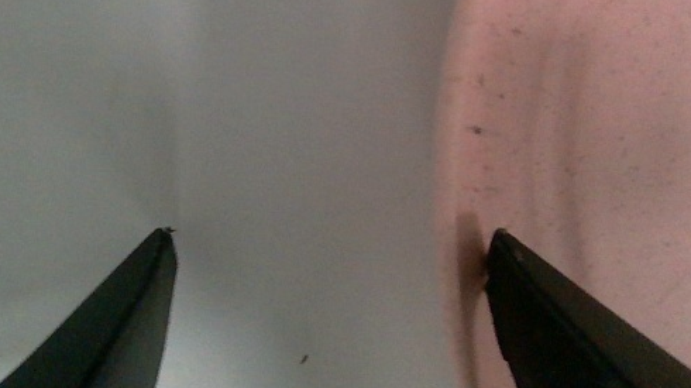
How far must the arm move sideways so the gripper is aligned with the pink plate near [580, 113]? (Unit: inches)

Right 2.0 inches.

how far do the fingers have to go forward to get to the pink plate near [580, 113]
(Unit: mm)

16 millimetres.

